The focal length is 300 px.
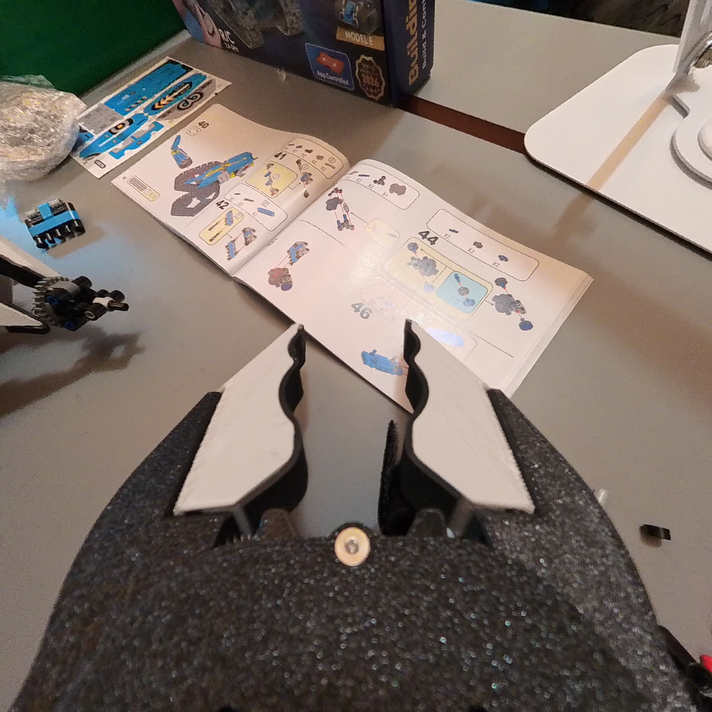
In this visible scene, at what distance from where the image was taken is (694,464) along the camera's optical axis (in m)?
0.13

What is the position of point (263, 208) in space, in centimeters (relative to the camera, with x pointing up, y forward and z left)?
(10.7, 21.6, 6.7)

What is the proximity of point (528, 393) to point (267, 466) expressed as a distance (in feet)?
0.45

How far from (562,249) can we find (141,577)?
232mm

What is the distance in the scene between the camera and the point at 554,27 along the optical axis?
0.27m

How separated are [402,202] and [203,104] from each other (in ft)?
0.88

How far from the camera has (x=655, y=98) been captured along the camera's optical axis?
21.3cm

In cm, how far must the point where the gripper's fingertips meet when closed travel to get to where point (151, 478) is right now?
10.6

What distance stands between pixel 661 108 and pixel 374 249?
9.00 inches

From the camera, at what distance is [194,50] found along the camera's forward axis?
358 mm

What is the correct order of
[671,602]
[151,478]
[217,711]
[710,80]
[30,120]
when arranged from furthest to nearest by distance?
[30,120] → [710,80] → [671,602] → [151,478] → [217,711]

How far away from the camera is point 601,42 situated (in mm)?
253

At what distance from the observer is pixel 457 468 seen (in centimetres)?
6.9

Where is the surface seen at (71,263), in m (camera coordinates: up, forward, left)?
(0.074, 0.239, 0.228)

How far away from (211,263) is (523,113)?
265mm

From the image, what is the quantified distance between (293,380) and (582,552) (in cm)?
8.3

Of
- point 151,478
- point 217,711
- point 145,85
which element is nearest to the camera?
point 217,711

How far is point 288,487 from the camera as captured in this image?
0.07m

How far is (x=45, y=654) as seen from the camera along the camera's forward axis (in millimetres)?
43

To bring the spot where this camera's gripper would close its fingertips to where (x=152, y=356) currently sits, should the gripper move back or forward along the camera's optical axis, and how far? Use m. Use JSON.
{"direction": "forward", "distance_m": 0.040}

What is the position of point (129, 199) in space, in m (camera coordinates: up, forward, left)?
(0.137, 0.262, 0.199)

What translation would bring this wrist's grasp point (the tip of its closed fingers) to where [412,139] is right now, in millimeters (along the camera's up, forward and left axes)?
(159, 88, -46)

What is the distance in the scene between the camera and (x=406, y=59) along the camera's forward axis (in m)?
0.23

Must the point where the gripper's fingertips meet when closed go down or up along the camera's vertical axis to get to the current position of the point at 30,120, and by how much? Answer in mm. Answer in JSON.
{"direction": "up", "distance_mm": 191}

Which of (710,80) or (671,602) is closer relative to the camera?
(671,602)

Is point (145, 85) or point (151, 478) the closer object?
point (151, 478)

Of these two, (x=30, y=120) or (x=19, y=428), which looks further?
(x=30, y=120)
